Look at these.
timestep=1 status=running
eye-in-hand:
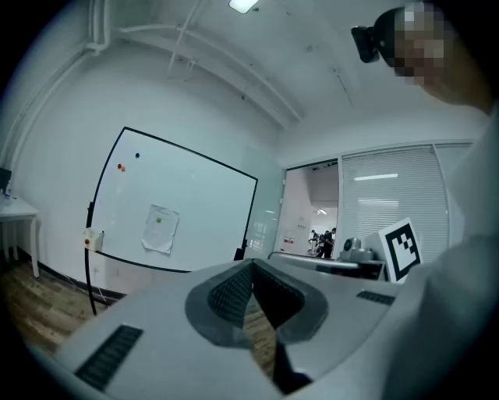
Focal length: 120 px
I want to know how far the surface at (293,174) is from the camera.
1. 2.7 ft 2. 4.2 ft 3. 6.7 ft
3.
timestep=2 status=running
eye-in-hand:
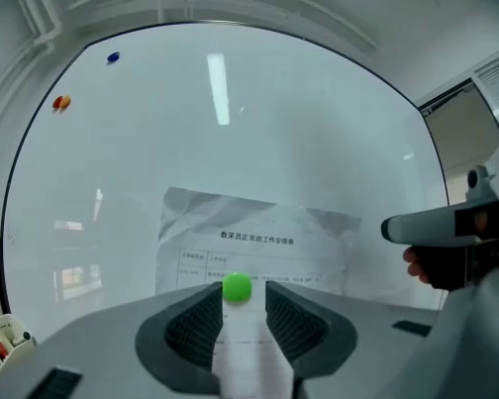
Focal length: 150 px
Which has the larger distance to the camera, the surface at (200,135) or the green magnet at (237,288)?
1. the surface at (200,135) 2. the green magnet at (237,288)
1.
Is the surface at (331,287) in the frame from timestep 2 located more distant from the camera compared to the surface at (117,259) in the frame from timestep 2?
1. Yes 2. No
1.
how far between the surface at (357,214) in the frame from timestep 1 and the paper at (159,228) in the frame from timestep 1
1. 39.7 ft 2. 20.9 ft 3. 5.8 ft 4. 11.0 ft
3.
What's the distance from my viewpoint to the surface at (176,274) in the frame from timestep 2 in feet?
0.4 ft
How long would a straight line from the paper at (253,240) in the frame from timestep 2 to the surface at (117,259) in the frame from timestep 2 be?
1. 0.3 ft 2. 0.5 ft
2.
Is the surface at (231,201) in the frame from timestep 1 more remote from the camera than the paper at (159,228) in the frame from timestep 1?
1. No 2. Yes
2.
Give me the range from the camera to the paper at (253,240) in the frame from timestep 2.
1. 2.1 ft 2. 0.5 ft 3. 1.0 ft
2.
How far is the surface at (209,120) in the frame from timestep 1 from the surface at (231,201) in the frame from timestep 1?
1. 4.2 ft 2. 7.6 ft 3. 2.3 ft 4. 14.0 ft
1.
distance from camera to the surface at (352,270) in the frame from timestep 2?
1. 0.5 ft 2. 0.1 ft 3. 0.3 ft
1.
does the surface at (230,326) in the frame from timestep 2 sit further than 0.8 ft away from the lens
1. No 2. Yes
1.
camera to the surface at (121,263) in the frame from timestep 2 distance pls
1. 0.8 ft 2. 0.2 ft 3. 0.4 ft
3.
